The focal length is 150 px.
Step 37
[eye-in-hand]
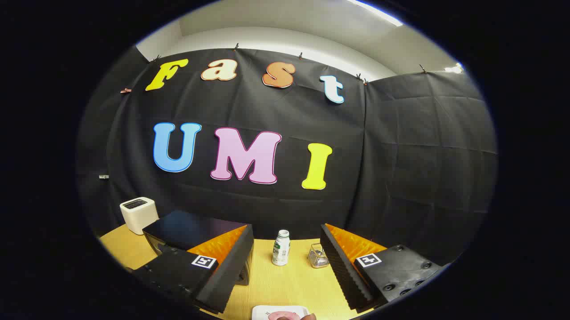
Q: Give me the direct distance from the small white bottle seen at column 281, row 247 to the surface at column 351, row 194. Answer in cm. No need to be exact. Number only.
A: 68
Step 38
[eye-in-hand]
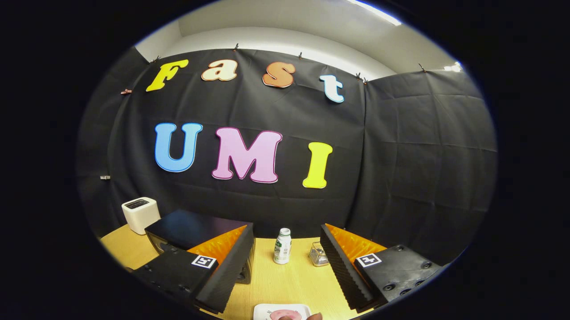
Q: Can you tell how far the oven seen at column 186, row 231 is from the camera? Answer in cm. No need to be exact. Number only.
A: 33
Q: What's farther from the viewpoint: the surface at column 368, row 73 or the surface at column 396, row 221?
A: surface at column 368, row 73
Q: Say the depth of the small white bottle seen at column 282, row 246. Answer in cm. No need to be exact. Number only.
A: 44
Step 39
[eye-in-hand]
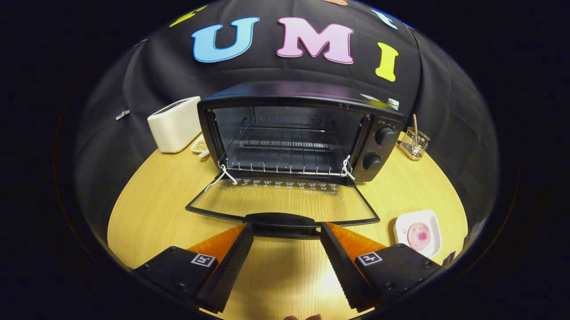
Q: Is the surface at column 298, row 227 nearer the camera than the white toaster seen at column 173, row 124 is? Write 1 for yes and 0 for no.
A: 1
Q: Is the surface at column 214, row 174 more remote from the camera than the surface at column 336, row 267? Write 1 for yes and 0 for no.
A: 1
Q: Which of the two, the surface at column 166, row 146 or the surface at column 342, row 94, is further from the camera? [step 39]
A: surface at column 166, row 146
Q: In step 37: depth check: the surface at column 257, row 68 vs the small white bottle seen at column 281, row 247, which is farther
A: surface at column 257, row 68
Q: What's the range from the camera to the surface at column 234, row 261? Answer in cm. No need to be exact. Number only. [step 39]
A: 8
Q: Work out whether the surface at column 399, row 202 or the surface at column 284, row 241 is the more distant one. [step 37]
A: surface at column 399, row 202
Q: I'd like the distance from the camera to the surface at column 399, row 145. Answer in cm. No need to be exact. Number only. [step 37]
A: 71
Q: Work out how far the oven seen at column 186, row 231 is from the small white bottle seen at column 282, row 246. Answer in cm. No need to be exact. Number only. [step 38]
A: 33
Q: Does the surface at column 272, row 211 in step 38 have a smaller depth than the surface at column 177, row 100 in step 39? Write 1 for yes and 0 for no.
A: 0
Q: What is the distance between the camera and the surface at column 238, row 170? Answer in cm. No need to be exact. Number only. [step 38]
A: 73
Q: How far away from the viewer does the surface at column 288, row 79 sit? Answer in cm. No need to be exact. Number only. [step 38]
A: 78
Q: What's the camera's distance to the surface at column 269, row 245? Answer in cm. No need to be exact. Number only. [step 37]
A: 60
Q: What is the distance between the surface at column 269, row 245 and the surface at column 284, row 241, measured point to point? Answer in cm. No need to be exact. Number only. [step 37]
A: 24
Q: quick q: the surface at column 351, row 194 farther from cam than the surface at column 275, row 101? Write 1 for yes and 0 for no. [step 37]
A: 1
